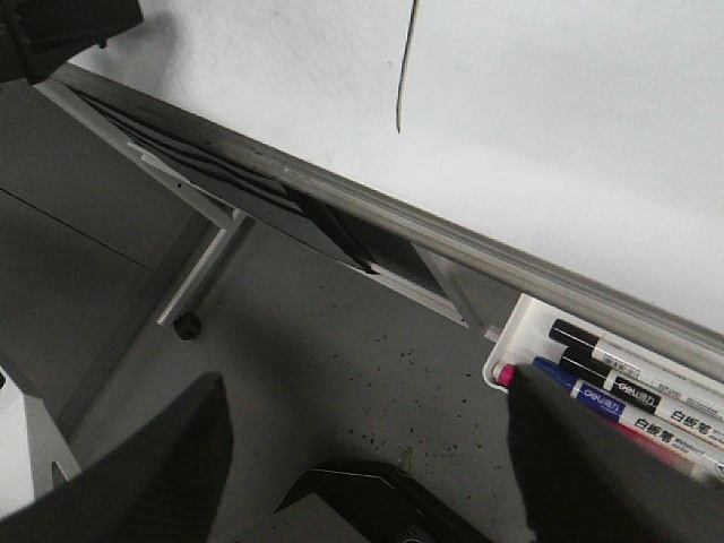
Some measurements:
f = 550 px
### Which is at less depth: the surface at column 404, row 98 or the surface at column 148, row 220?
the surface at column 404, row 98

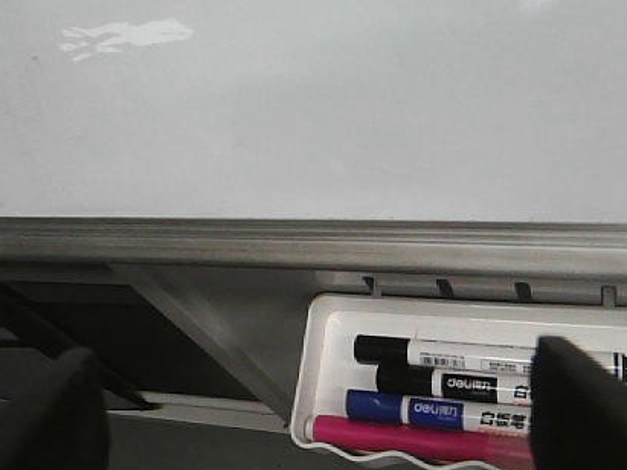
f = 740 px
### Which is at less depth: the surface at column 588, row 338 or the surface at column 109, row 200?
the surface at column 109, row 200

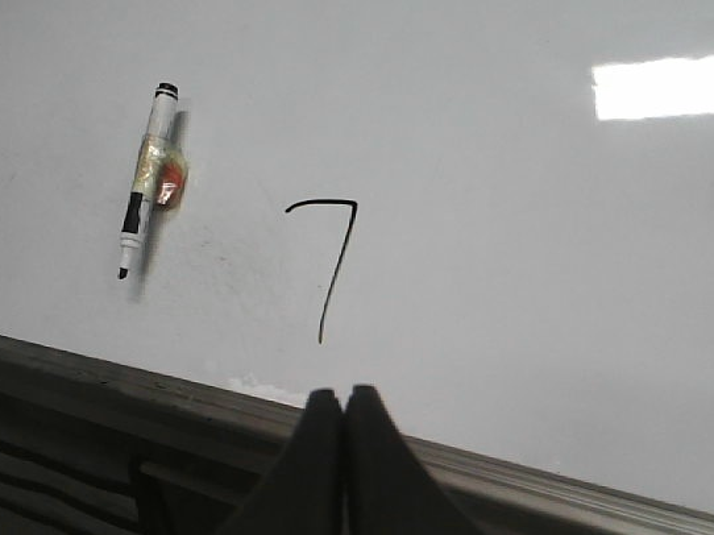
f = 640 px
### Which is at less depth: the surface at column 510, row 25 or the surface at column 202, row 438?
the surface at column 510, row 25

